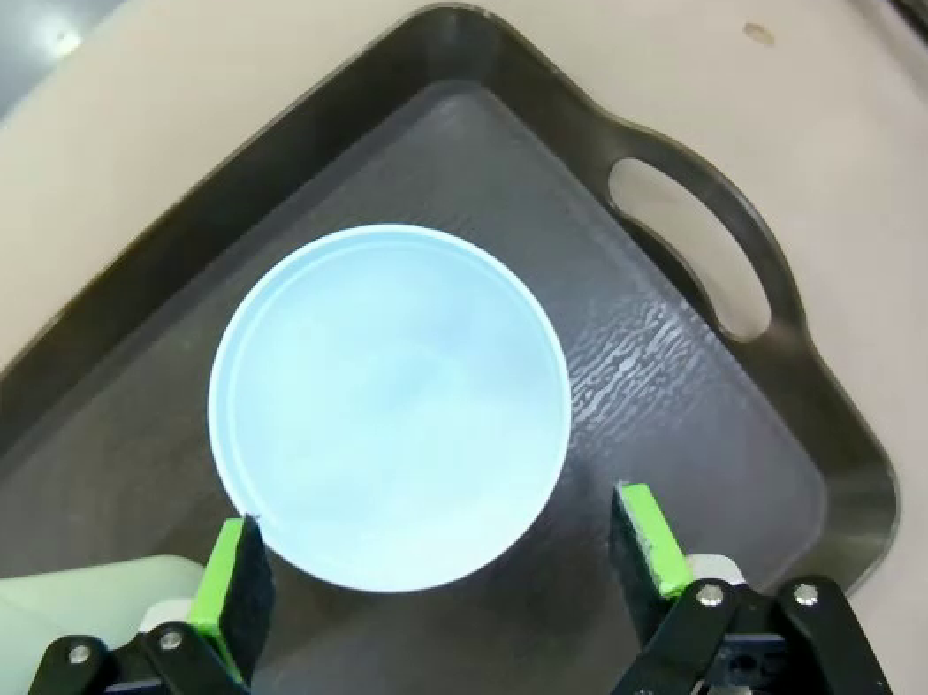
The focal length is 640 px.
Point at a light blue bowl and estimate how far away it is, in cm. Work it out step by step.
Location: (389, 386)
Opposite edges: (272, 271), (508, 546)
Span in pixels = sqrt((508 - 272)**2 + (546 - 271)**2) = 362 px
Actual span ~ 11.4 cm
Distance from the camera = focal length * actual span / span in pixels = 640 * 11.4 / 362 = 20.2 cm
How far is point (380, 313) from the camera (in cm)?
20.8
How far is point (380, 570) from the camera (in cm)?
18.7
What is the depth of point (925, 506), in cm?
19.8
